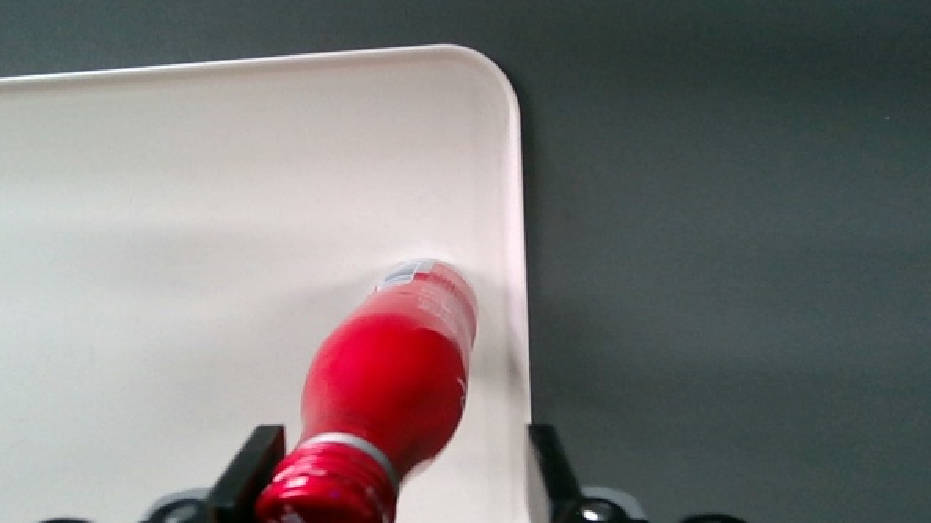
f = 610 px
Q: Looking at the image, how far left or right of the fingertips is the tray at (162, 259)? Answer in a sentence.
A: Centering the tool tip on the tray at (162, 259) calls for a sideways translation of 13.1 cm to the left.
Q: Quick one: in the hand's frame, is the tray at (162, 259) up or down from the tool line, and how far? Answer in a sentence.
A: The TCP, moving up or down in the tool frame to center on the tray at (162, 259), needs to go 2.5 cm up.
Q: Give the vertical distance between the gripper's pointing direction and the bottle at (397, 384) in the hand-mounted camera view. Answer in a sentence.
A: In the gripper frame, the vertical correction needed to align with the bottle at (397, 384) is 2.0 cm up.
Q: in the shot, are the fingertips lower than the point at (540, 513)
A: No.
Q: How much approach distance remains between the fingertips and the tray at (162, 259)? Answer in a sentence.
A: Ignoring sideways offset, the tray at (162, 259) is ahead of the fingertips along the gripper's axis by 15.6 cm.
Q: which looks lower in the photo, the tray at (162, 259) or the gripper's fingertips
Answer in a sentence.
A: The gripper's fingertips are lower in the photo.
